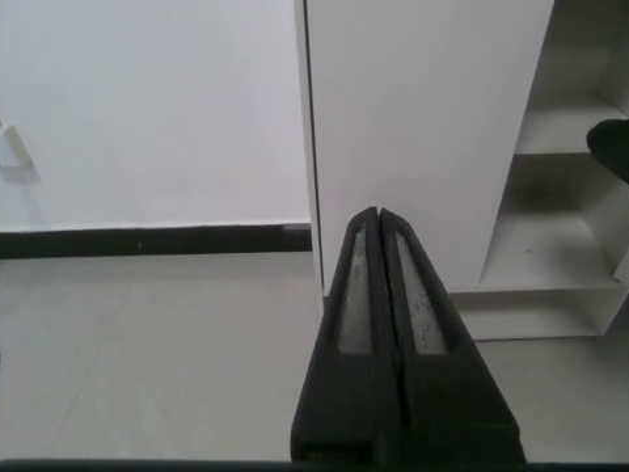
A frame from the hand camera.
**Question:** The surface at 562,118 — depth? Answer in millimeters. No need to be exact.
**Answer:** 548mm

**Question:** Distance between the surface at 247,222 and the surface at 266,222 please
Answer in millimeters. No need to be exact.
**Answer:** 34mm

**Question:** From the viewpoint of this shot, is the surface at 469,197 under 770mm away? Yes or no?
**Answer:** yes

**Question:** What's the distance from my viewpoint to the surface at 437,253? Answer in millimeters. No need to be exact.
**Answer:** 524mm

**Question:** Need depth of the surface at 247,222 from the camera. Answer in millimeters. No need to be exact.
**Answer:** 766mm

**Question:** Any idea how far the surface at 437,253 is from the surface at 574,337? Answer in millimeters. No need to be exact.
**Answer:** 314mm

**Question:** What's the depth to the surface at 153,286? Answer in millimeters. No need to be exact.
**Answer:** 754mm

